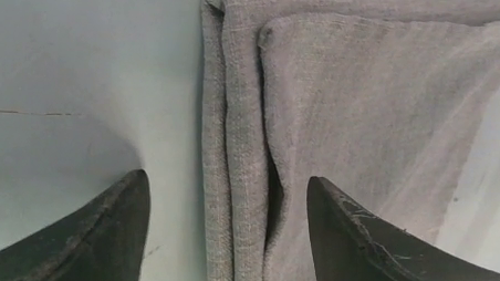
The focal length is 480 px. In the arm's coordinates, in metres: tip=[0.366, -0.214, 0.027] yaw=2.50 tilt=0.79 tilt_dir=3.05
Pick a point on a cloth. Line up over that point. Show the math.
Cloth: at (351, 80)
Spot straight below the gripper: (202, 175)
Offset right in the picture ~ 0.081 m
Offset up in the picture ~ 0.010 m
Picture right, in the arm's axes = (cos(yaw), sin(yaw)) = (cos(2.50), sin(2.50)) = (-0.801, 0.598)
Picture up, in the arm's axes = (-sin(yaw), cos(yaw)) = (-0.598, -0.801)
Move = offset right * picture right + offset up * picture up = 0.081 * (-0.801, 0.598) + 0.010 * (-0.598, -0.801) = (-0.071, 0.040) m
Target = tip + move = (0.366, -0.214) + (-0.071, 0.040) = (0.295, -0.174) m
Distance to move = sqrt((-0.071)**2 + 0.040**2) = 0.081 m
Lined up before the move (within 0.02 m)? 0.081 >= 0.02, so no
